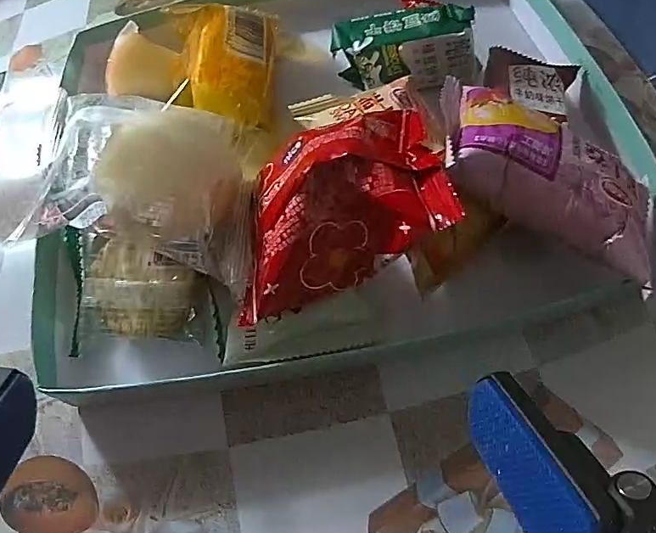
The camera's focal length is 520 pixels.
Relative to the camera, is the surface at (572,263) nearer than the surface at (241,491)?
Nope
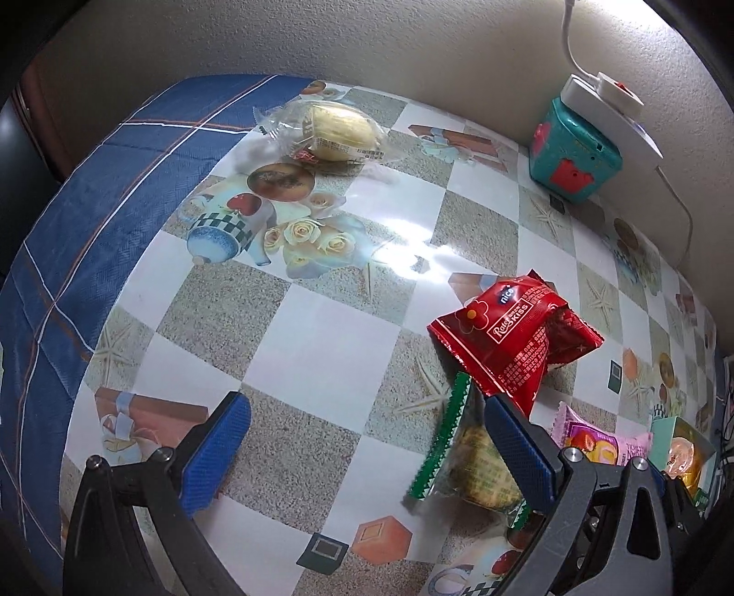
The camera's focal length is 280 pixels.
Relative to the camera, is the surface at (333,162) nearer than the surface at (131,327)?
Nope
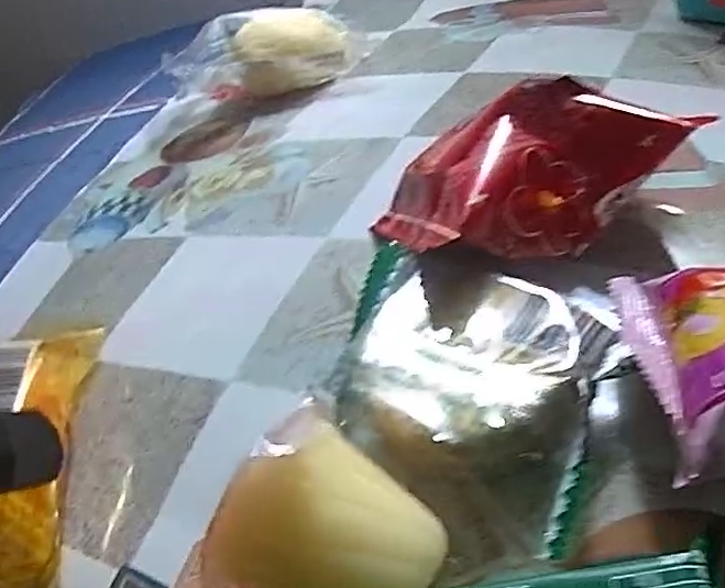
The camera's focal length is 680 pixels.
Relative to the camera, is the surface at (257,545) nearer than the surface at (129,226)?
Yep
